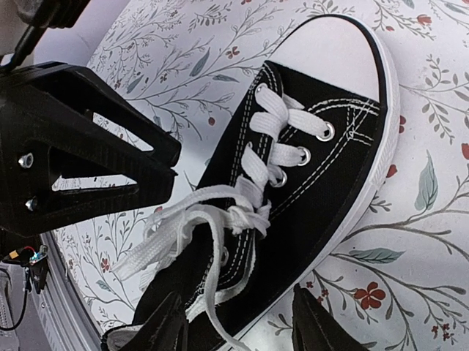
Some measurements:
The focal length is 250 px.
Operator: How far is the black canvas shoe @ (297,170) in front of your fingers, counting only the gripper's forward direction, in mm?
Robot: 45 mm along the approach axis.
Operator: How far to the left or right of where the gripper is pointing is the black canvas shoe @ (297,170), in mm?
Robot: Around 28 mm to the right.
